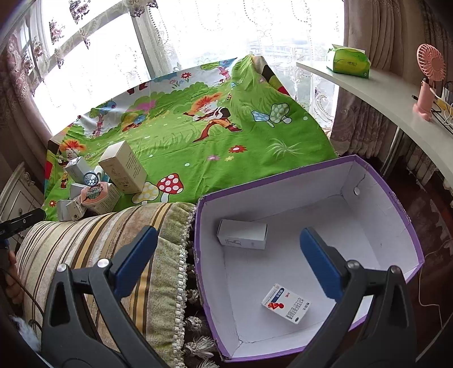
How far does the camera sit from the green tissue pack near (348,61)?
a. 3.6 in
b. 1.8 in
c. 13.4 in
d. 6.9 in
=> c
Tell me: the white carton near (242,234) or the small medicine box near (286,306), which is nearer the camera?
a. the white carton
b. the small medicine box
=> b
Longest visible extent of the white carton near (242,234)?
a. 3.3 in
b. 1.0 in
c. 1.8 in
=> a
